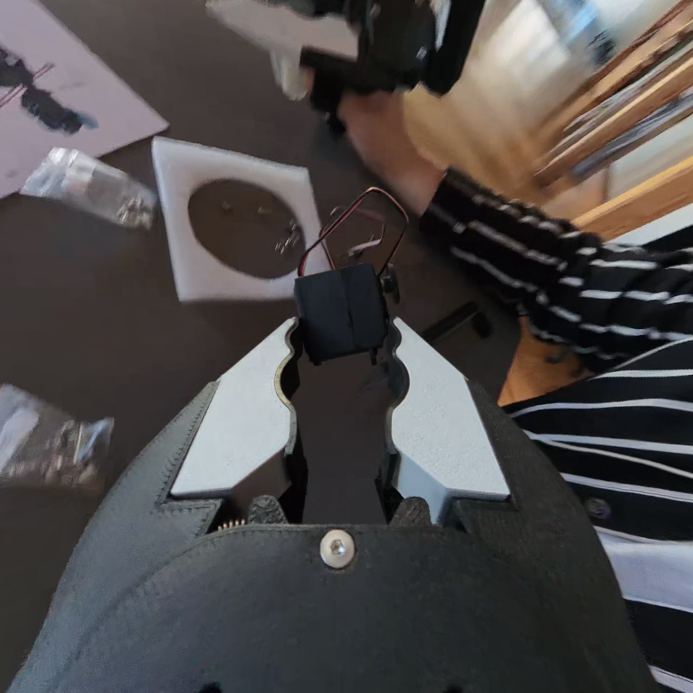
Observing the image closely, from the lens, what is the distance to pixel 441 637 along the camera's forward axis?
0.041 meters

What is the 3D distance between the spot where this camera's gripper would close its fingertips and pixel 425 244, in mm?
238

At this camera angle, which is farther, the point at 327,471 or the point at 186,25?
the point at 186,25

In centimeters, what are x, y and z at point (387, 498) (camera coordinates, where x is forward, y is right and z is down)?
(22.8, 3.2, 11.9)

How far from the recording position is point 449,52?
0.729ft

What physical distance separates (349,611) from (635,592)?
0.248m

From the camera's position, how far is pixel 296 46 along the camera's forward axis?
20.0cm

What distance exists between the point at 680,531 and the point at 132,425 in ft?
1.098

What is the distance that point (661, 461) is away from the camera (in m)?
0.208

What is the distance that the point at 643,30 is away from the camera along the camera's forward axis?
414.5 centimetres

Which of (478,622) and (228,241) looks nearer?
(478,622)

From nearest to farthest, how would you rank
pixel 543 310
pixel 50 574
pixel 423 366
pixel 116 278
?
1. pixel 423 366
2. pixel 50 574
3. pixel 116 278
4. pixel 543 310

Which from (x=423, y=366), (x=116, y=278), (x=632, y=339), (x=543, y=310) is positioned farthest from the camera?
(x=543, y=310)

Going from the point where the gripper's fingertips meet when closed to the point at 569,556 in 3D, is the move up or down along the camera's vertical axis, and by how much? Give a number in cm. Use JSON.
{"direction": "down", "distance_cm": 5.2}

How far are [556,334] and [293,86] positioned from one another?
1.244 feet

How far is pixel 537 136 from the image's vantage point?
3905 mm

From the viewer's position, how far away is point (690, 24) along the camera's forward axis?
11.940ft

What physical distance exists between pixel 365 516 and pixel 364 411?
0.077m

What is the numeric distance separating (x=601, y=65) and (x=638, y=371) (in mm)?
7261

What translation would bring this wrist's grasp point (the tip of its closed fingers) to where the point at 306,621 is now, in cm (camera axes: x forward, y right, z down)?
(-11.0, -0.5, 5.4)

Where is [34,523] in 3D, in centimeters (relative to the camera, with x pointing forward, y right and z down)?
(13.5, -14.5, 8.2)

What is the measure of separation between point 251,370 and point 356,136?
28.3 cm

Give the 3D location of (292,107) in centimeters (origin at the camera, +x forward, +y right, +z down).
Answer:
(29.4, -5.4, -24.2)

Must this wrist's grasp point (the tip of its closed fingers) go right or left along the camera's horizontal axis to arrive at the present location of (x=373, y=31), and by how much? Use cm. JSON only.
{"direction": "right", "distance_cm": 2.0}

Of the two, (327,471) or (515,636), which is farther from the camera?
(327,471)

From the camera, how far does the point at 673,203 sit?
1.514m

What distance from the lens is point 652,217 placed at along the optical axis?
1.592 metres
